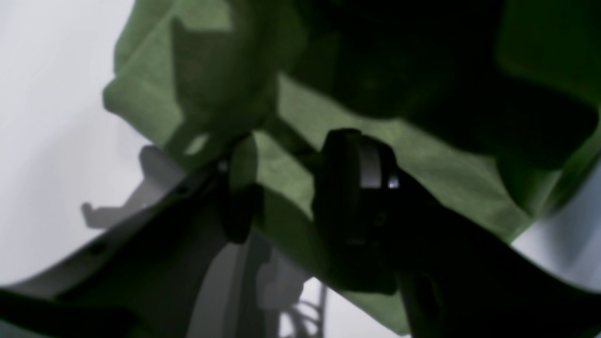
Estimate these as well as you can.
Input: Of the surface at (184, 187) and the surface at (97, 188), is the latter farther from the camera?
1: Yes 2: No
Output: 1
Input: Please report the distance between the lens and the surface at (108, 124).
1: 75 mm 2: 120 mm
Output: 2
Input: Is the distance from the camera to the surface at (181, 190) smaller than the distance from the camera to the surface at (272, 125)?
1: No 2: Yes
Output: 2
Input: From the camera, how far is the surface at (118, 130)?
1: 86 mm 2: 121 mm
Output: 2
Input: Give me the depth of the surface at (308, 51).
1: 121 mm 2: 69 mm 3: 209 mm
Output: 1
